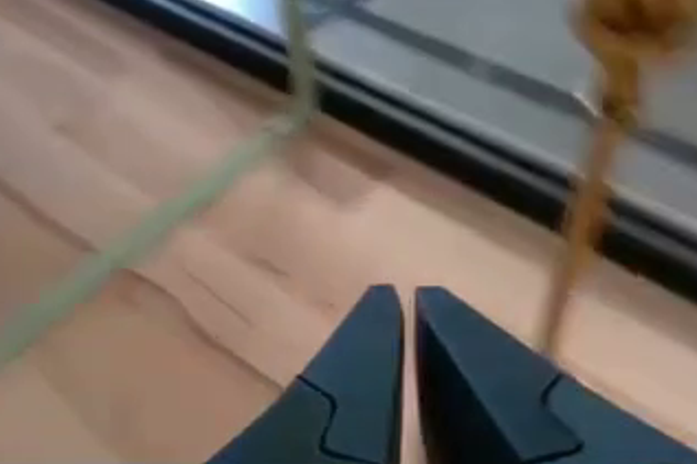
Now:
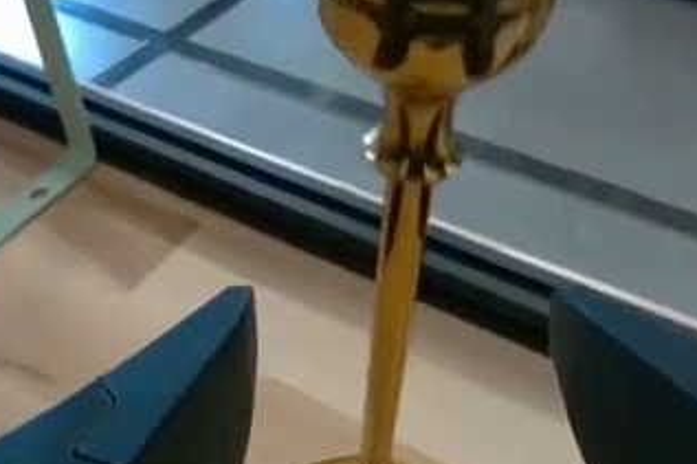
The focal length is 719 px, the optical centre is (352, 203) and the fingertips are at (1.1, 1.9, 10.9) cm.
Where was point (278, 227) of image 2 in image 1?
[463, 173]
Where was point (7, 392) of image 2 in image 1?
[260, 283]
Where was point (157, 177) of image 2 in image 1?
[362, 125]
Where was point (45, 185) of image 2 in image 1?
[276, 126]
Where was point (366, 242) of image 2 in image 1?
[540, 193]
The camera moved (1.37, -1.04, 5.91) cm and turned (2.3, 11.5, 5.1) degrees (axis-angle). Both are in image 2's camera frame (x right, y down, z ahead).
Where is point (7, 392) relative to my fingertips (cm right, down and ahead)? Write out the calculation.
Same point in image 1: (260, 283)
Lens distortion: small
With the camera's turn undone = (260, 283) rotated by (-2.3, -11.5, -5.1) degrees = (116, 332)
Disparity in x = 116 - 7 = 109 px
Pixels from centre = 116 - 352 = -236 px
Depth = (focal length × move right - pixels from centre × move ahead) / disparity = (719 × 1.37 - (-236) × 5.91) / 109 = (985.03 - (-1394.76)) / 109 = 2379.79 / 109 = 21.8 cm
Right of the camera ≈ -10.6 cm
Down from the camera ≈ 5.8 cm
From the fingertips = (right, down, depth) - fingertips = (-10.6, 5.8, 21.8) - (1.1, 1.9, 10.9) = (-11.7, 3.9, 10.9) cm
Between the fingers? no
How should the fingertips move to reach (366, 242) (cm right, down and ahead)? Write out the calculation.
Same point in image 1: (540, 193)
Lens distortion: small
With the camera's turn undone = (540, 193) rotated by (-2.3, -11.5, -5.1) degrees = (391, 212)
Disparity in y = 212 - 242 = -30 px
Pixels from centre = 212 - 203 = 9 px
Depth = (focal length × move down - pixels from centre × move ahead) / disparity = (719 × (-1.04) - 9 × 5.91) / (-30) = (-747.76 - 53.19) / (-30) = -800.95 / (-30) = 26.7 cm
Right of the camera = (x - centre x) × depth / focal length = (366 - 352) × 26.7 / 719 = 0.5 cm
Down from the camera = (y - centre y) × depth / focal length = (242 - 203) × 26.7 / 719 = 1.4 cm
From the fingertips = (right, down, depth) - fingertips = (0.5, 1.4, 26.7) - (1.1, 1.9, 10.9) = (-0.6, -0.5, 15.8) cm
Between the fingers? no
